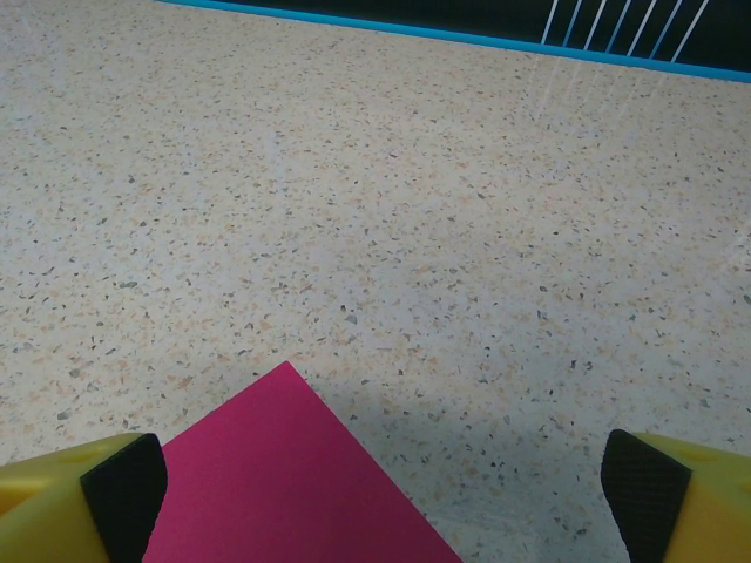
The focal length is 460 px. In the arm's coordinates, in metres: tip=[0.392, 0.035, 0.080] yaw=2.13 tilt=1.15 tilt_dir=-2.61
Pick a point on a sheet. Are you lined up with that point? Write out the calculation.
Sheet: pixel (293, 487)
Going straight down, the gripper lands at: (370, 532)
Error right in the picture ≈ -0.026 m
Error up in the picture ≈ 0.014 m
Picture right, in the arm's axes = (cos(yaw), sin(yaw)) = (cos(2.13), sin(2.13)) = (-0.531, 0.848)
Picture up, in the arm's axes = (-sin(yaw), cos(yaw)) = (-0.848, -0.531)
Move = error right × picture right + error up × picture up = -0.026 × (-0.531, 0.848) + 0.014 × (-0.848, -0.531) = (0.002, -0.029) m
Goal = tip + move = (0.392, 0.035) + (0.002, -0.029) = (0.394, 0.006) m
Length of the move = √(0.002² + (-0.029)²) = 0.029 m
Lined up (within 0.02 m)? 0.029 ≥ 0.02, so no
